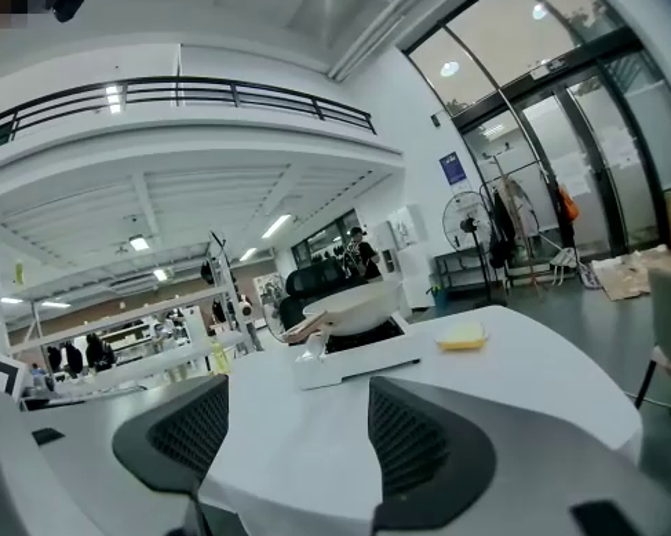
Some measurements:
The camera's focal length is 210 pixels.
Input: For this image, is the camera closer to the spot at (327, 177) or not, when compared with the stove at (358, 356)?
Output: no
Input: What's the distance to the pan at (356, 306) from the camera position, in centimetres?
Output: approximately 48.0 cm
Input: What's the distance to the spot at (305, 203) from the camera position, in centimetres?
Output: approximately 436.6 cm
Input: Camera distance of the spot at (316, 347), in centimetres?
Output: approximately 61.0 cm
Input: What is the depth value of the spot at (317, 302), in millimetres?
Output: approximately 733 mm
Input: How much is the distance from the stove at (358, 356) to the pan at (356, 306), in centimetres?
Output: approximately 13.3 cm
